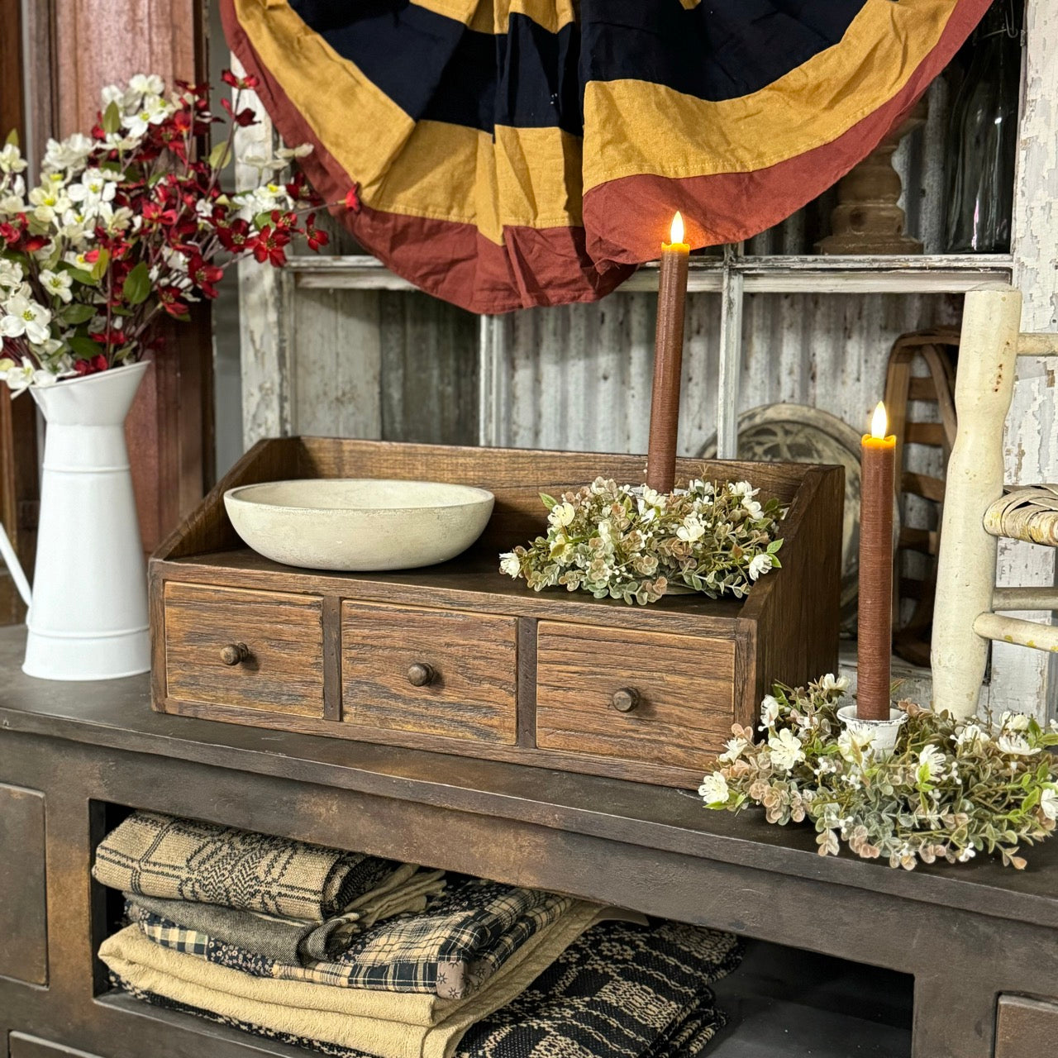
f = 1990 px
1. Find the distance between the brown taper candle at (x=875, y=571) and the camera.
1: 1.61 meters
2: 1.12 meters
1
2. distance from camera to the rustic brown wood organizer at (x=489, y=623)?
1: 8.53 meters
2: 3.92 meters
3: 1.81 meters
3
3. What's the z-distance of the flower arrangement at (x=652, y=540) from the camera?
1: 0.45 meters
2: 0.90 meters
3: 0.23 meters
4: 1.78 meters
4
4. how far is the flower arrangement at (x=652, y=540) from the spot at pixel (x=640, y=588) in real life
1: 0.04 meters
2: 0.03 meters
1
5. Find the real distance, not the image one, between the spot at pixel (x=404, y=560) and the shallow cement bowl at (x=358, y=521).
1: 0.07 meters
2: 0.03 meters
1
